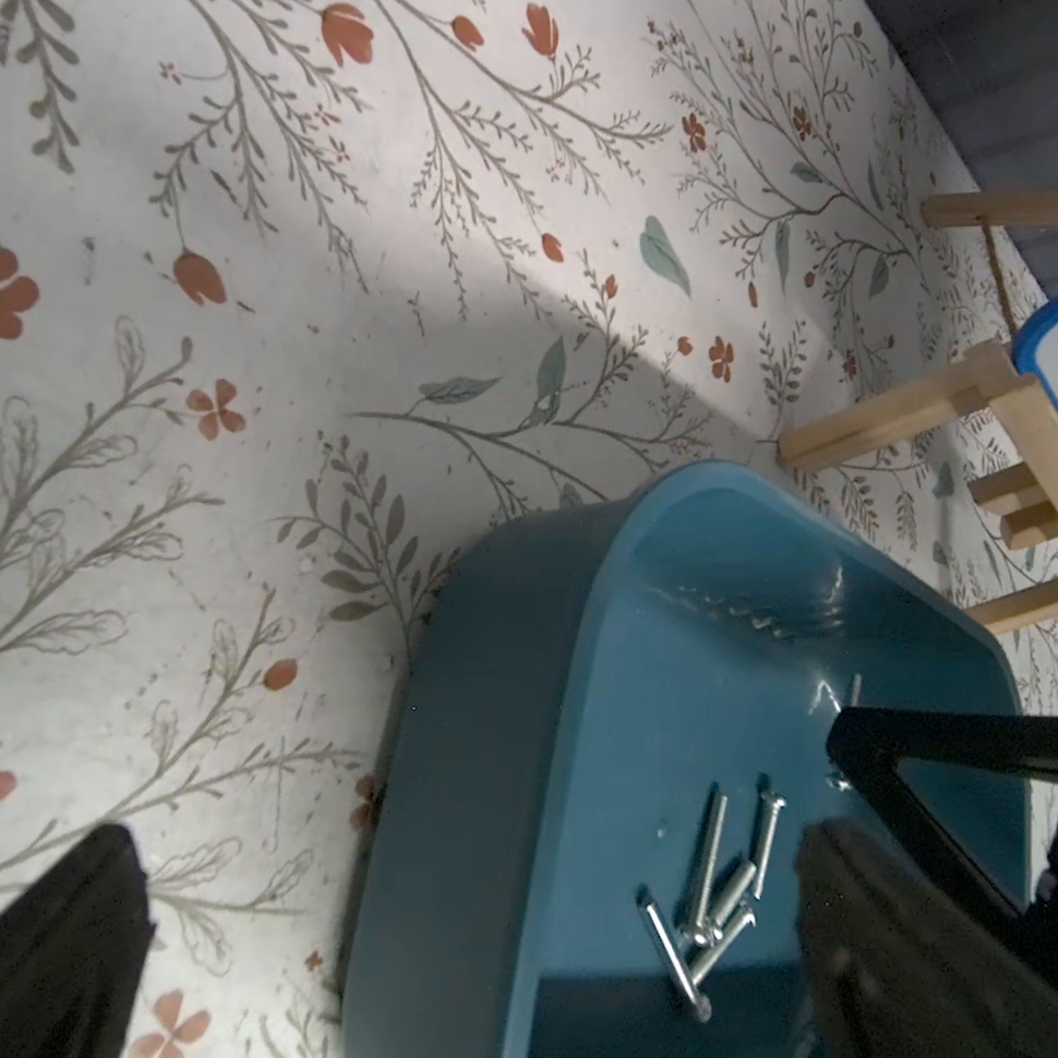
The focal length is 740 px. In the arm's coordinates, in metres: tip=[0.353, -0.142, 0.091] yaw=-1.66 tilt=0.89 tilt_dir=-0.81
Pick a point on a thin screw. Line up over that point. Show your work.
Thin screw: at (687, 986)
Spot straight below the gripper: (240, 753)
Gap right in the image: about 0.139 m
Gap up in the image: about -0.081 m
Image right, in the arm's axes = (cos(yaw), sin(yaw)) = (cos(-1.66), sin(-1.66)) = (-0.089, -0.996)
Image up, in the arm's axes = (-sin(yaw), cos(yaw)) = (0.996, -0.089)
Move = gap right * image right + gap up * image up = 0.139 * (-0.089, -0.996) + (-0.081) * (0.996, -0.089) = (-0.093, -0.131) m
Goal = tip + move = (0.353, -0.142) + (-0.093, -0.131) = (0.260, -0.273) m
Length of the move = sqrt((-0.093)^2 + (-0.131)^2) = 0.161 m
Lined up before the move (within 0.02 m)? 0.161 >= 0.02, so no
